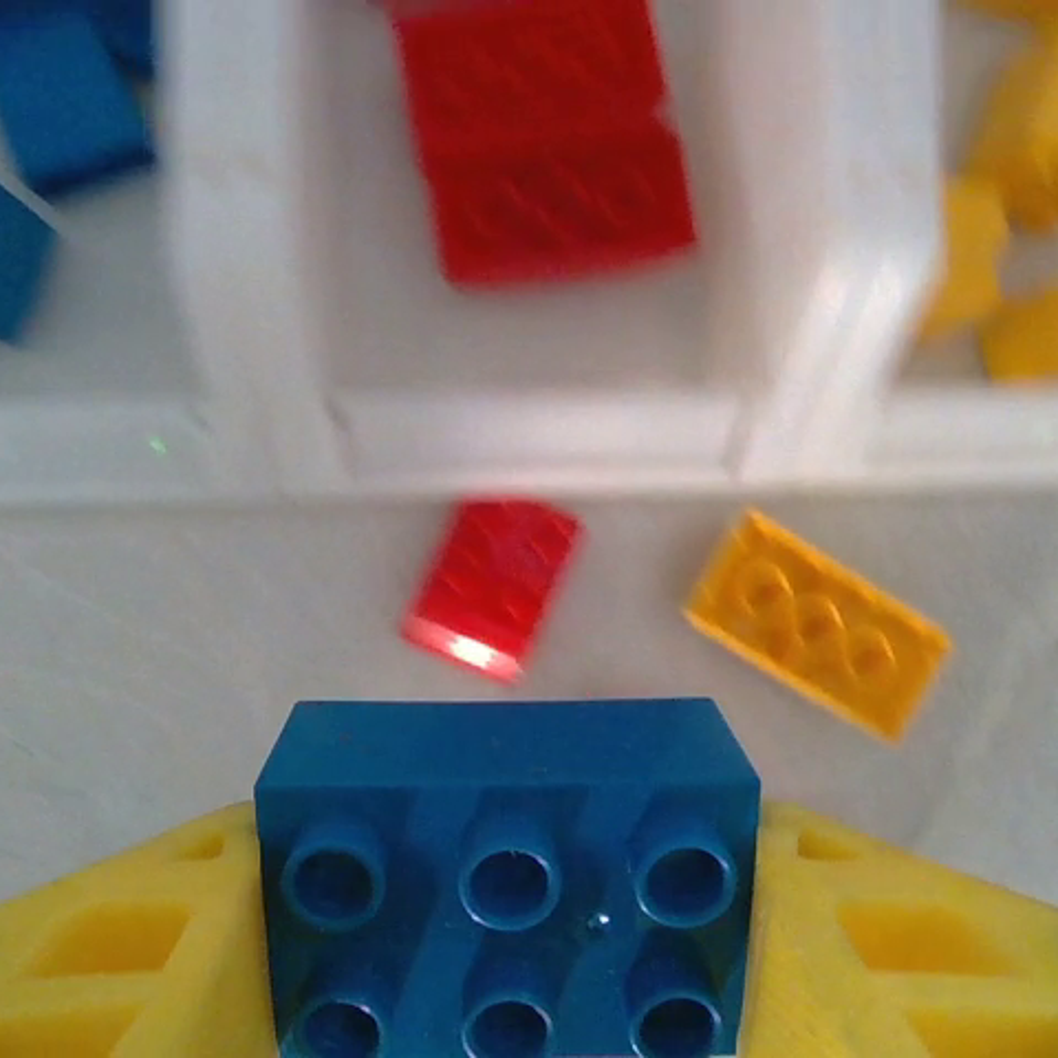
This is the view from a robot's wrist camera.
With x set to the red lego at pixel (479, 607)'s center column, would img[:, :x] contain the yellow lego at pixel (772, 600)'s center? no
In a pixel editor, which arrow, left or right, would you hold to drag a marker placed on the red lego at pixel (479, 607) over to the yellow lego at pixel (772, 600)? right
